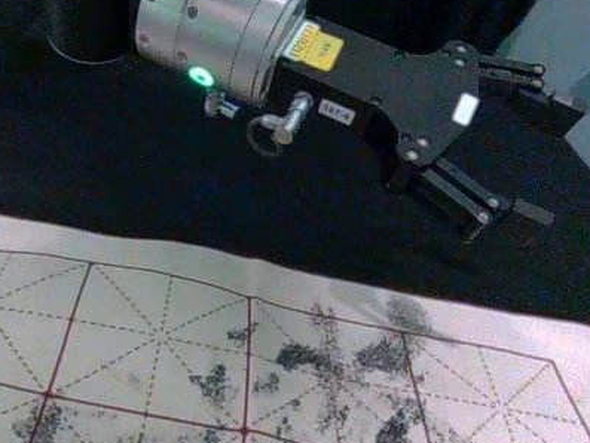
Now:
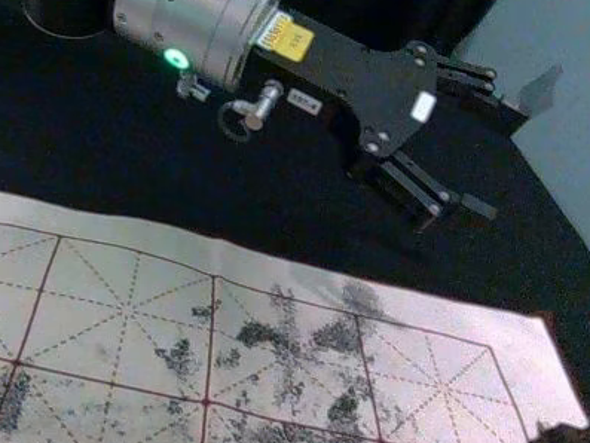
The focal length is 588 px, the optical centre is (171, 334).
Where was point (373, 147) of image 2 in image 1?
[413, 155]
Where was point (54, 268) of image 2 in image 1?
[85, 296]
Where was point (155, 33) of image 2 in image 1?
[178, 52]
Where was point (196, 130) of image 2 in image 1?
[229, 148]
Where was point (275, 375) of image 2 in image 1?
[318, 399]
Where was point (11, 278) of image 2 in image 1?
[41, 308]
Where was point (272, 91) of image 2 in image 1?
[302, 103]
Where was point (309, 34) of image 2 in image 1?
[339, 42]
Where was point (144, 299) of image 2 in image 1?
[178, 324]
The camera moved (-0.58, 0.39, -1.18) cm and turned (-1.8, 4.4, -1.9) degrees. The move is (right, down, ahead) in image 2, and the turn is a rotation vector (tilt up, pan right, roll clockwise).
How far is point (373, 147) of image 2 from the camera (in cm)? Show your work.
Match in image 1: (413, 155)
Lens distortion: small
With the camera's turn undone = (413, 155) rotated by (1.8, -4.4, 1.9) degrees = (370, 147)
Parallax in x = 370 - 373 = -3 px, too small to triangulate
Depth by eye ≈ 28.4 cm
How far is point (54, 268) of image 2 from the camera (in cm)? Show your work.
Match in image 1: (85, 296)
Lens distortion: small
With the camera's turn undone = (85, 296) rotated by (1.8, -4.4, 1.9) degrees = (40, 273)
Parallax in x = 40 - 54 = -14 px
Pixels from centre = 40 - 171 = -131 px
Depth = (focal length · move right - pixels from centre · move ahead) / parallax = (588 · (-0.58) - (-131) · (-1.18)) / (-14) = (-341.04 - 154.58) / (-14) = -495.62 / (-14) = 35.4 cm
